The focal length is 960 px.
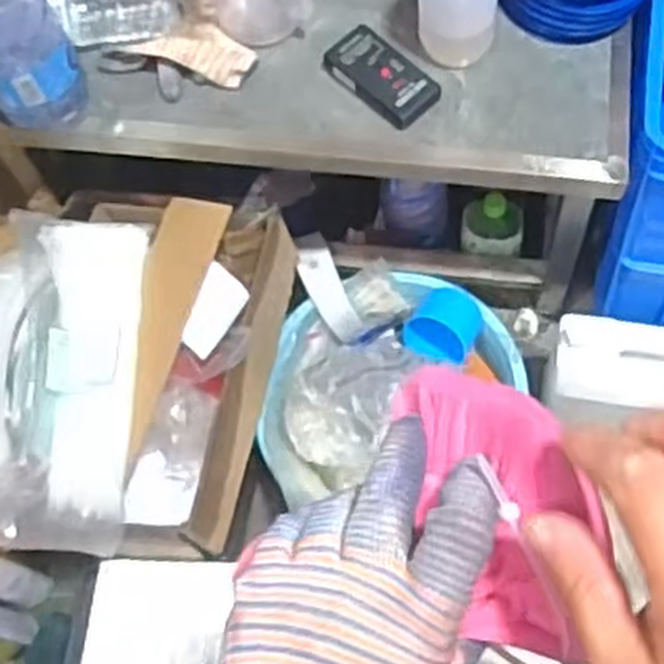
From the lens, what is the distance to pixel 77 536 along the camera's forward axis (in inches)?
43.01

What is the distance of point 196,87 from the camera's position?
1.107m

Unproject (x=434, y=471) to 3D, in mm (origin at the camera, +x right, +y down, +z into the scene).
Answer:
(40, 54, 369)

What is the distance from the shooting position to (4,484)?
42.98 inches

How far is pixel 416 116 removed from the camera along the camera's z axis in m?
1.070

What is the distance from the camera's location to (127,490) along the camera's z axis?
111.9cm

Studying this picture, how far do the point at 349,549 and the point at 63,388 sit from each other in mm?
839

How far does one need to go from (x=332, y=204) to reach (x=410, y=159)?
0.365m

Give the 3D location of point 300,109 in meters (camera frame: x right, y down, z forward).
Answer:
(-0.035, -0.253, 1.100)

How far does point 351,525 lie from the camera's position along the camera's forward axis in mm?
349

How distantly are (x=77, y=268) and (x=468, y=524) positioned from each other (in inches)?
36.42

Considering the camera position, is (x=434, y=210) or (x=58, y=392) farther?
(x=434, y=210)

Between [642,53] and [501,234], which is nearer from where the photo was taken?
[642,53]

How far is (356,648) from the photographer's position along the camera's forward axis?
320mm

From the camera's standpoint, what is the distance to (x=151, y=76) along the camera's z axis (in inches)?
44.04

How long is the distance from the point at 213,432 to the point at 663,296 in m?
0.584

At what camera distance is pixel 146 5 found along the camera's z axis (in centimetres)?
112.0

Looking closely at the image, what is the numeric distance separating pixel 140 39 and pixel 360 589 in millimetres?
934

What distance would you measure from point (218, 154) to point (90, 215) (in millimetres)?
205

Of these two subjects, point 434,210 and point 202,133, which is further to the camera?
point 434,210

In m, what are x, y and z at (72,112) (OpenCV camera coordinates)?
(-0.287, -0.246, 1.119)
